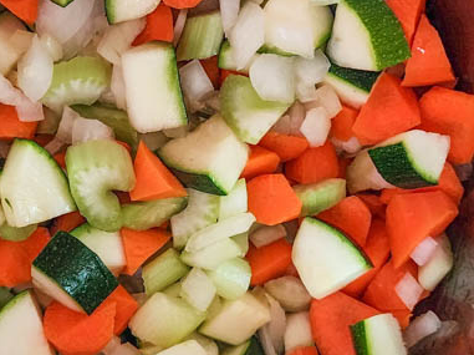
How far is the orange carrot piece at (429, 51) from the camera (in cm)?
31.4
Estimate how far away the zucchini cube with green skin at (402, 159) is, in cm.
30.9
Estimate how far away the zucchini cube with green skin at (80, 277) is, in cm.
30.9
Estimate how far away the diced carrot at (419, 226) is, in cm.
31.7
